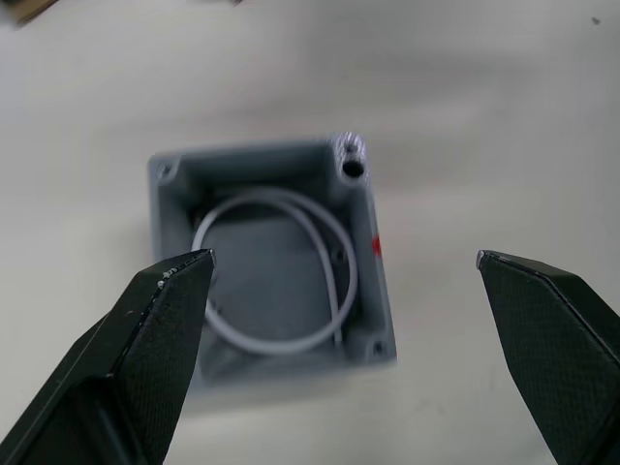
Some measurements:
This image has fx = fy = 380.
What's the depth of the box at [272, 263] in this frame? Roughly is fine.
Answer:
0.16 metres
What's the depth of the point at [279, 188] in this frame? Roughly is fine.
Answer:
0.16 metres
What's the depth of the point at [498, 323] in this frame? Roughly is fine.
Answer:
0.09 metres
